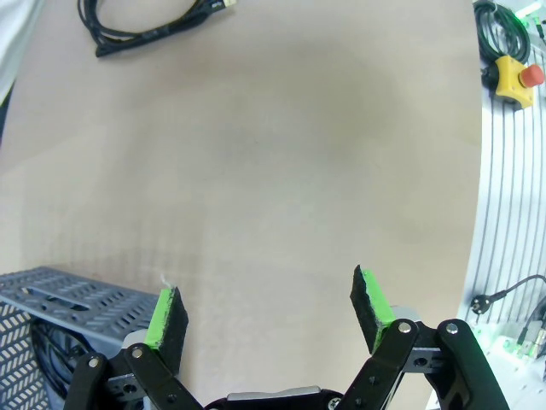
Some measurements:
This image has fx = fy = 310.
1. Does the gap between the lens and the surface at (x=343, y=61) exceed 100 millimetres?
yes
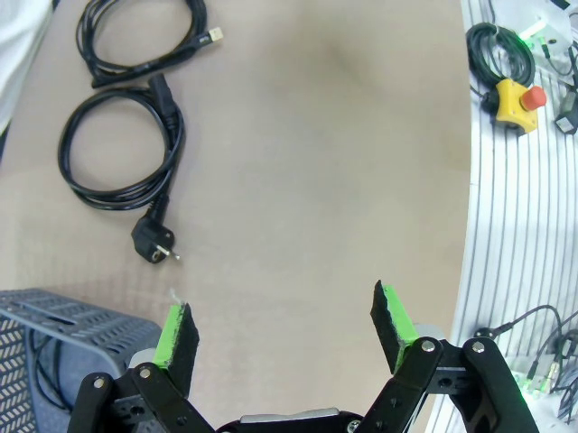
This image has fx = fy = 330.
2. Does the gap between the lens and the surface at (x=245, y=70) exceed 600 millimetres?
no
